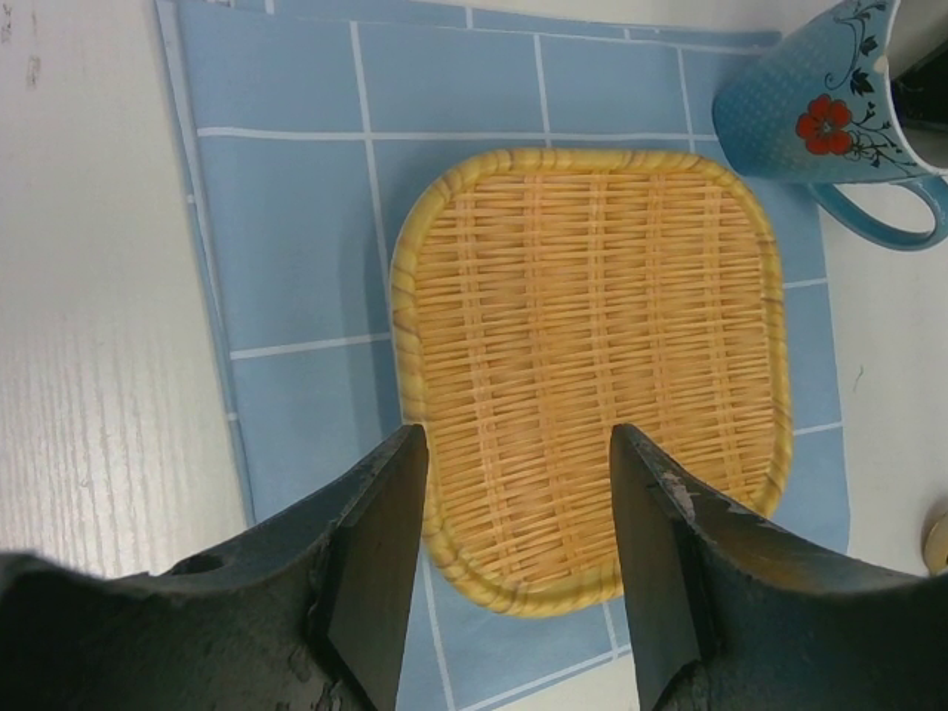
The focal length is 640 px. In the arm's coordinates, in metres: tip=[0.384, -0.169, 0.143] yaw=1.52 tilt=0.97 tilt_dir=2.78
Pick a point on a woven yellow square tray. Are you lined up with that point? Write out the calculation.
Woven yellow square tray: pixel (587, 270)
Going straight down, the gripper lands at: (394, 410)
Gap right in the image ≈ 0.086 m
Gap up in the image ≈ 0.062 m
Image right, in the arm's axes = (cos(yaw), sin(yaw)) = (cos(1.52), sin(1.52)) = (0.051, 0.999)
Image up, in the arm's axes = (-sin(yaw), cos(yaw)) = (-0.999, 0.051)
Move = gap right · image right + gap up · image up = 0.086 · (0.051, 0.999) + 0.062 · (-0.999, 0.051) = (-0.058, 0.089) m
New position = tip + move = (0.384, -0.169) + (-0.058, 0.089) = (0.326, -0.080) m
Length of the move = √((-0.058)² + 0.089²) = 0.106 m
Lined up (within 0.02 m)? 0.106 ≥ 0.02, so no
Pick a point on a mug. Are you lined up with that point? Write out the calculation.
Mug: pixel (805, 119)
Going straight down, the gripper lands at: (394, 410)
Gap right in the image ≈ 0.160 m
Gap up in the image ≈ 0.123 m
Image right, in the arm's axes = (cos(yaw), sin(yaw)) = (cos(1.52), sin(1.52)) = (0.051, 0.999)
Image up, in the arm's axes = (-sin(yaw), cos(yaw)) = (-0.999, 0.051)
Move = gap right · image right + gap up · image up = 0.160 · (0.051, 0.999) + 0.123 · (-0.999, 0.051) = (-0.115, 0.166) m
New position = tip + move = (0.384, -0.169) + (-0.115, 0.166) = (0.269, -0.003) m
Length of the move = √((-0.115)² + 0.166²) = 0.202 m
Lined up (within 0.02 m)? 0.202 ≥ 0.02, so no
